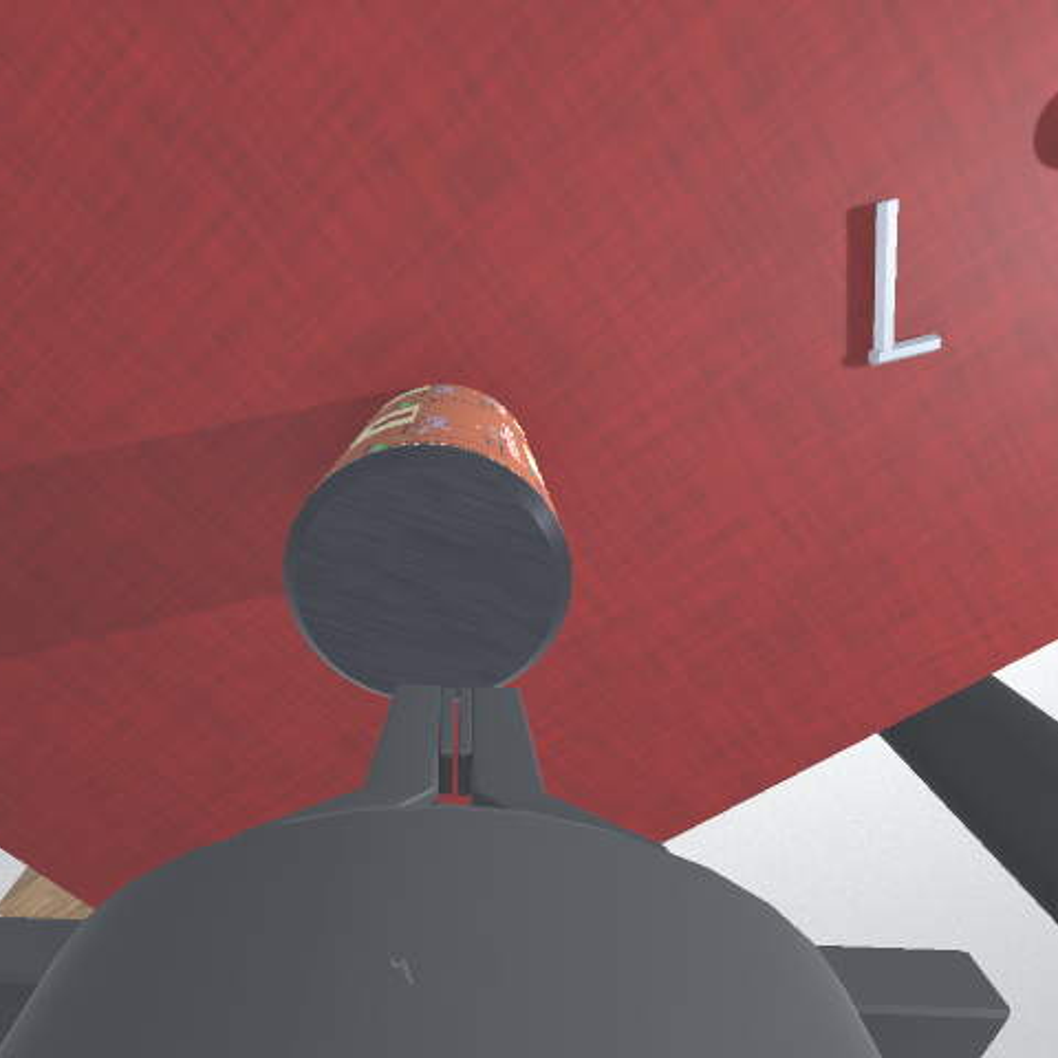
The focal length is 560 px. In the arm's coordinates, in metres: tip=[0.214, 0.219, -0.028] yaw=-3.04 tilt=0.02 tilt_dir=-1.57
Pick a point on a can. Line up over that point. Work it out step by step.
Can: at (430, 549)
Where the gripper would land: (460, 603)
Offset right in the image: about -0.008 m
Offset up in the image: about 0.015 m
Image right, in the arm's axes = (cos(yaw), sin(yaw)) = (cos(-3.04), sin(-3.04)) = (-0.995, -0.101)
Image up, in the arm's axes = (-sin(yaw), cos(yaw)) = (0.101, -0.995)
Move = offset right * image right + offset up * image up = -0.008 * (-0.995, -0.101) + 0.015 * (0.101, -0.995) = (0.009, -0.014) m
New position = tip + move = (0.214, 0.219) + (0.009, -0.014) = (0.223, 0.205) m
Distance to move = sqrt(0.009^2 + (-0.014)^2) = 0.017 m
Lined up before the move (within 0.02 m)? 0.017 < 0.02, so yes
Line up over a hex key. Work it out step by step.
Hex key: at (887, 294)
Where the gripper would land: (460, 603)
Offset right in the image: about 0.154 m
Offset up in the image: about 0.076 m
Image right, in the arm's axes = (cos(yaw), sin(yaw)) = (cos(-3.04), sin(-3.04)) = (-0.995, -0.101)
Image up, in the arm's axes = (-sin(yaw), cos(yaw)) = (0.101, -0.995)
Move = offset right * image right + offset up * image up = 0.154 * (-0.995, -0.101) + 0.076 * (0.101, -0.995) = (-0.146, -0.091) m
New position = tip + move = (0.214, 0.219) + (-0.146, -0.091) = (0.068, 0.128) m
Distance to move = sqrt((-0.146)^2 + (-0.091)^2) = 0.172 m
Lined up before the move (within 0.02 m)? 0.172 >= 0.02, so no
